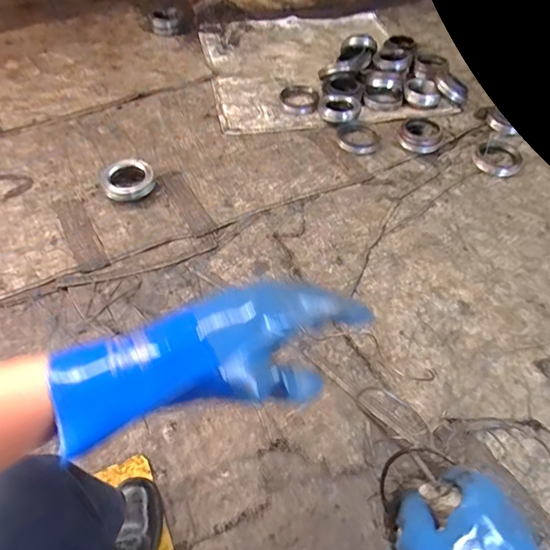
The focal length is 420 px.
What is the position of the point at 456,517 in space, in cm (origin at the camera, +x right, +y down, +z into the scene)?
(14.3, 19.2, 33.4)

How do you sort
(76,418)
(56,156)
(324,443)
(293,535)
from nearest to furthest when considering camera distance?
(76,418)
(293,535)
(324,443)
(56,156)

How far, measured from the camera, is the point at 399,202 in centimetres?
129.6

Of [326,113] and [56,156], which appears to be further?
[326,113]

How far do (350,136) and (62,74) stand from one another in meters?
1.089

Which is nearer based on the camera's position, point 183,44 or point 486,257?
point 486,257

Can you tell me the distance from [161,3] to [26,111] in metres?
1.040

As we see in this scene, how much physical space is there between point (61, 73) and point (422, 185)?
4.486 ft

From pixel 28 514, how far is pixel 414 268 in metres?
1.009

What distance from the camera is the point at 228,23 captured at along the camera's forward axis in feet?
6.438

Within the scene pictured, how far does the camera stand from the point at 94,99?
150.9cm

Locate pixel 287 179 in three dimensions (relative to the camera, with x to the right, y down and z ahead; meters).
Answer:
(0.039, -0.301, 1.329)

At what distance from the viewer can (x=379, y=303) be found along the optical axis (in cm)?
107.3

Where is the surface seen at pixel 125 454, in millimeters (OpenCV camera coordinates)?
(-290, 348, 819)

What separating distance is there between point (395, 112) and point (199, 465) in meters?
1.399

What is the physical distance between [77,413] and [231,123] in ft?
4.453

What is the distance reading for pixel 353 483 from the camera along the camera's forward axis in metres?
0.797

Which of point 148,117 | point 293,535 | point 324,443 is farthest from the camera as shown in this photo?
point 148,117

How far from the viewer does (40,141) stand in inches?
52.56

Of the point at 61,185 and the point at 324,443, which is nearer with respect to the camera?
the point at 324,443

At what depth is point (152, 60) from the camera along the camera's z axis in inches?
67.23

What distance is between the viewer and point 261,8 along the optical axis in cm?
214.8

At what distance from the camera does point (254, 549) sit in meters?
0.737
